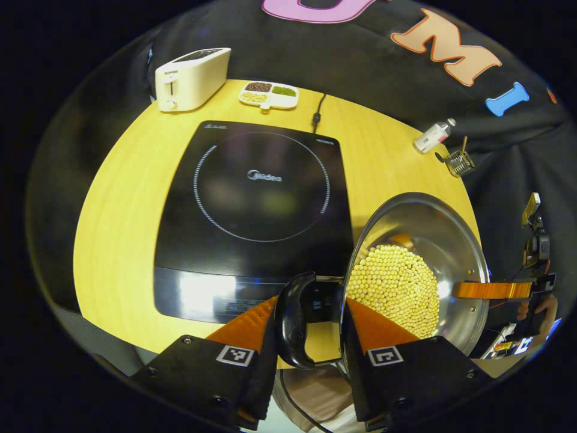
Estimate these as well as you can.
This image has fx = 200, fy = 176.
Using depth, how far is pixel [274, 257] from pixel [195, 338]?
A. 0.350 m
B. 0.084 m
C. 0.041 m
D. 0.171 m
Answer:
D
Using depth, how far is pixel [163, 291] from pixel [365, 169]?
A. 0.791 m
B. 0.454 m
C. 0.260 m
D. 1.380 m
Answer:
B
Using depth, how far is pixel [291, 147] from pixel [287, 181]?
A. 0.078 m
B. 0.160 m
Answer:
A
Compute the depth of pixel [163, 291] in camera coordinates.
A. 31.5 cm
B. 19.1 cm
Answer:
B
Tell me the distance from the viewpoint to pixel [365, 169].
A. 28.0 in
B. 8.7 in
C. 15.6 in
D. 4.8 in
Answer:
C
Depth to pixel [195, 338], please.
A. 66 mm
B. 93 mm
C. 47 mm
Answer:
A
